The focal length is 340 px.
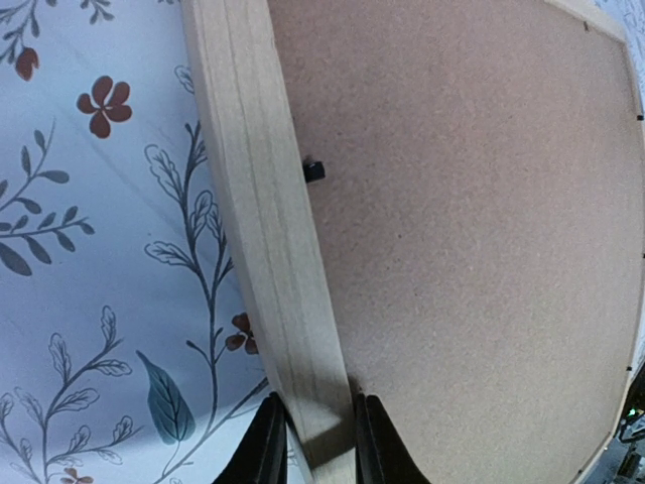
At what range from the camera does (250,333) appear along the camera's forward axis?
0.10m

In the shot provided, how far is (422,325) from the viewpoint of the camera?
0.11m

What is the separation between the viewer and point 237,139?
0.249 feet

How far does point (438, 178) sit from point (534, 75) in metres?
0.09

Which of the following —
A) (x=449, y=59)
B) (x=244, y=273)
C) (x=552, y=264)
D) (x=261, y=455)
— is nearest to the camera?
(x=261, y=455)

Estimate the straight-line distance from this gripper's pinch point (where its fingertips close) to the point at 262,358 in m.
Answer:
0.02

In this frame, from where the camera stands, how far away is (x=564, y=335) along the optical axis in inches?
5.99

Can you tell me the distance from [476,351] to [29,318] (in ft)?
0.51

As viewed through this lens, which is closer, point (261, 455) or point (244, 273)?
point (261, 455)

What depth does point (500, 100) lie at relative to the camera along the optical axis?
0.391 feet

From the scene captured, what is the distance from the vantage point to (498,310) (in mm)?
125

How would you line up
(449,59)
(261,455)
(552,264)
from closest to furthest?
(261,455) → (449,59) → (552,264)

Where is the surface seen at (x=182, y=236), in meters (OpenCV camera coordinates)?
(-0.038, 0.000, 0.090)

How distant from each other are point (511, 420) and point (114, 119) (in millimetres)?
211

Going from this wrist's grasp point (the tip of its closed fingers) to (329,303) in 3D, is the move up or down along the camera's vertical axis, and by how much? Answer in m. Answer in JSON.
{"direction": "up", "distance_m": 0.035}

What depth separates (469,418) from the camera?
0.416ft

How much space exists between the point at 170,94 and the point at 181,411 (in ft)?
0.32

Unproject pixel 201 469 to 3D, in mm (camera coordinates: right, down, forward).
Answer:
(-42, 82, 97)

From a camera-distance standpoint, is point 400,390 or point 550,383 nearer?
point 400,390

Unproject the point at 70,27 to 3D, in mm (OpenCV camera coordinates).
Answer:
(-73, -61, 69)

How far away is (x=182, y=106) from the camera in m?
0.09

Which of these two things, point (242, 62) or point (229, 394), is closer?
point (242, 62)

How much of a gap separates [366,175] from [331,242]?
0.074 feet

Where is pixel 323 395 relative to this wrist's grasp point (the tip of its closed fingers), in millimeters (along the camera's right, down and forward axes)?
(1, -9, -6)

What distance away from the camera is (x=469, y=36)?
4.44 inches

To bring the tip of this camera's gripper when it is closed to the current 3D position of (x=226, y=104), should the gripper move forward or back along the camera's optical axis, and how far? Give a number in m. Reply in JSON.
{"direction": "back", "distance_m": 0.019}

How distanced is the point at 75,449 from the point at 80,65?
0.12m
